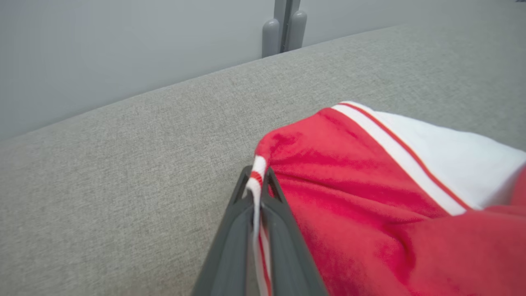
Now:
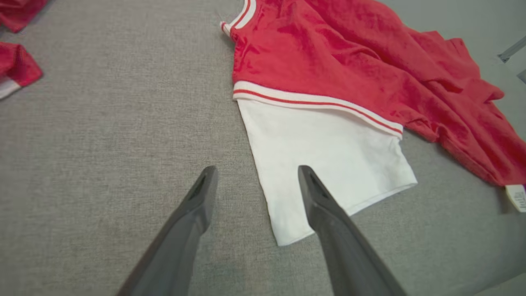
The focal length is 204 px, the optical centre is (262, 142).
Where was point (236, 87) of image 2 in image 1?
out of view
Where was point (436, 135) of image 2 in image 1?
out of view
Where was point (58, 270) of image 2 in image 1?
out of view
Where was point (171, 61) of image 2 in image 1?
out of view
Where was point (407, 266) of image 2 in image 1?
out of view
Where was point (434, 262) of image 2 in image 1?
out of view
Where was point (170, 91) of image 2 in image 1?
out of view
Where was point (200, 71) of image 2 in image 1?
out of view
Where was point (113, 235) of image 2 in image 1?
out of view
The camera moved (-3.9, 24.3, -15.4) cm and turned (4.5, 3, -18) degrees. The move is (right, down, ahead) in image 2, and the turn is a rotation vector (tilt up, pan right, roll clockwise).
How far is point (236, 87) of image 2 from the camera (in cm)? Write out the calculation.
Same point in image 1: out of view, so can't triangulate
Estimated depth ≈ 17.6 cm
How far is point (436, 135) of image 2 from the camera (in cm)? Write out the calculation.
Same point in image 1: out of view, so can't triangulate
Estimated depth ≈ 20.9 cm
